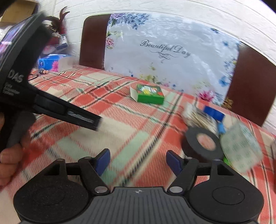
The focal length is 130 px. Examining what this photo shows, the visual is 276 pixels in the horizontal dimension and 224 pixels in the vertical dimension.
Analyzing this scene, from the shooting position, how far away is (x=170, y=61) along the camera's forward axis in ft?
1.181

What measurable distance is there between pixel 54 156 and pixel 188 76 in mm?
388

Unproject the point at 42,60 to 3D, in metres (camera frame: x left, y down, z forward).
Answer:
(0.372, -0.225, 0.341)

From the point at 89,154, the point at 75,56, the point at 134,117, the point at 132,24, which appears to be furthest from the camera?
the point at 75,56

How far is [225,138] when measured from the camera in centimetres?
17.4

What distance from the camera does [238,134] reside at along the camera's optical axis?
0.149 meters

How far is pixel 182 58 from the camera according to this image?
341 mm

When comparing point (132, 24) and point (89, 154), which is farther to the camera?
point (132, 24)

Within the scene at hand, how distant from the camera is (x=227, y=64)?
0.959ft

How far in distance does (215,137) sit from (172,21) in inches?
13.66

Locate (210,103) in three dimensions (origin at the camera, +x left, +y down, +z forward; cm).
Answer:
(-21.5, -5.0, 34.9)

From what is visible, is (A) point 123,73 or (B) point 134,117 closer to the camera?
(B) point 134,117

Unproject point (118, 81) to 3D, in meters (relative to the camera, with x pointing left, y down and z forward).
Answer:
(0.065, -0.111, 0.353)

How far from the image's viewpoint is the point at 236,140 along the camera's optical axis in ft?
0.492

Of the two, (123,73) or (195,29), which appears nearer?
(195,29)

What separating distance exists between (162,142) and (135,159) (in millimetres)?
53

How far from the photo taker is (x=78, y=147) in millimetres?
142

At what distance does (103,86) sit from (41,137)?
0.206 meters

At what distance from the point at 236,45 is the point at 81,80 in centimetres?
47.0

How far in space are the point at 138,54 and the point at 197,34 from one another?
0.203 m

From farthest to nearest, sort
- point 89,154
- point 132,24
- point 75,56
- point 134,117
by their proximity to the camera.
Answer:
point 75,56
point 132,24
point 134,117
point 89,154

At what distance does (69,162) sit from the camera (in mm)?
122

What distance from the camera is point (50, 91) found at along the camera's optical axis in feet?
0.808
